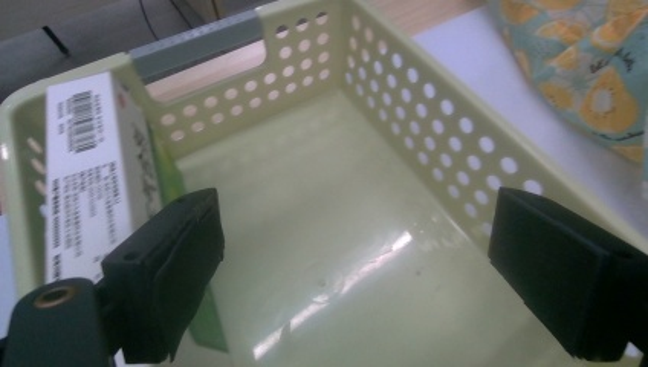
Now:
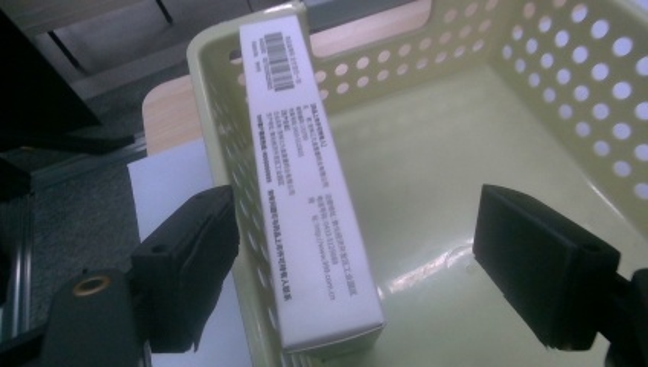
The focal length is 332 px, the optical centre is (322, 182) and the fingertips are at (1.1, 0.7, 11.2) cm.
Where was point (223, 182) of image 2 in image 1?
[24, 250]
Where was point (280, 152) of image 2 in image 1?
[72, 214]
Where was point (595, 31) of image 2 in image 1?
[395, 62]
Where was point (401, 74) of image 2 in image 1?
[255, 106]
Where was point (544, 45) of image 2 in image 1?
[369, 72]
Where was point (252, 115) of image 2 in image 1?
[49, 180]
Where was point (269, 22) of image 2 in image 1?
[80, 80]
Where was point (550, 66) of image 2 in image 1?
[377, 90]
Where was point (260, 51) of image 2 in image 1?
[66, 112]
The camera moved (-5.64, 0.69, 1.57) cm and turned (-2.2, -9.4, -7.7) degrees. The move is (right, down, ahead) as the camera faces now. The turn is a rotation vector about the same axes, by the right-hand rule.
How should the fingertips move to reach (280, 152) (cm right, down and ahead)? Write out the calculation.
Same point in image 1: (72, 214)
Lens distortion: small
With the camera's turn undone = (72, 214) rotated by (2.2, 9.4, 7.7) degrees = (148, 172)
Parallax in x = 148 − 280 = -132 px
Pixels from centre = 148 − 322 = -174 px
Depth = (focal length × move right − pixels from centre × move ahead) / parallax = (332 × (-5.64) − (-174) × 1.57) / (-132) = (-1872.48 − (-273.18)) / (-132) = -1599.3 / (-132) = 12.1 cm
Right of the camera = (x − centre x) × depth / focal length = (280 − 322) × 12.1 / 332 = -1.5 cm
Down from the camera = (y − centre y) × depth / focal length = (152 − 182) × 12.1 / 332 = -1.1 cm
From the fingertips = (right, down, depth) − fingertips = (-1.5, -1.1, 12.1) − (1.1, 0.7, 11.2) = (-2.6, -1.8, 0.9) cm
Between the fingers? maybe
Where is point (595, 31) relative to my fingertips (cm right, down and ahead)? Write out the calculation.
Same point in image 1: (395, 62)
Lens distortion: small
With the camera's turn undone = (395, 62) rotated by (2.2, 9.4, 7.7) degrees = (474, 56)
Parallax in x = 474 − 595 = -121 px
Pixels from centre = 474 − 322 = 152 px
Depth = (focal length × move right − pixels from centre × move ahead) / parallax = (332 × (-5.64) − 152 × 1.57) / (-121) = (-1872.48 − 238.64) / (-121) = -2111.12 / (-121) = 17.4 cm
Right of the camera = (x − centre x) × depth / focal length = (595 − 322) × 17.4 / 332 = 14.3 cm
Down from the camera = (y − centre y) × depth / focal length = (31 − 182) × 17.4 / 332 = -7.9 cm
From the fingertips = (right, down, depth) − fingertips = (14.3, -7.9, 17.4) − (1.1, 0.7, 11.2) = (13.2, -8.6, 6.2) cm
Between the fingers? no
